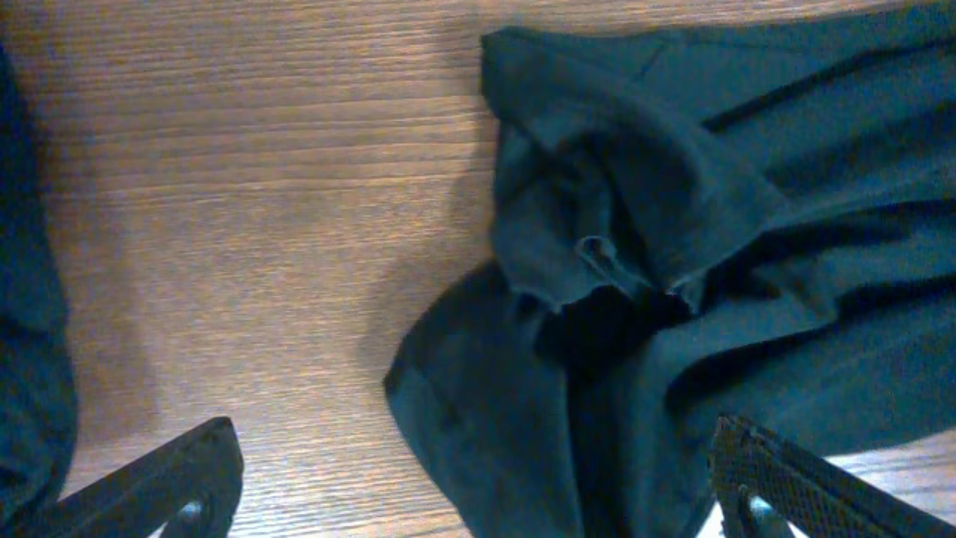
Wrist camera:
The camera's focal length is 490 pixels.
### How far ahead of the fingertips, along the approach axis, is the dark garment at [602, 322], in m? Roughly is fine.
0.08

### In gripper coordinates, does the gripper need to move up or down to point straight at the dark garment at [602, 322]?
down

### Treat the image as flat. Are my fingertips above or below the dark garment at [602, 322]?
below

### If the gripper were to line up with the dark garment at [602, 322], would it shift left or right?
right

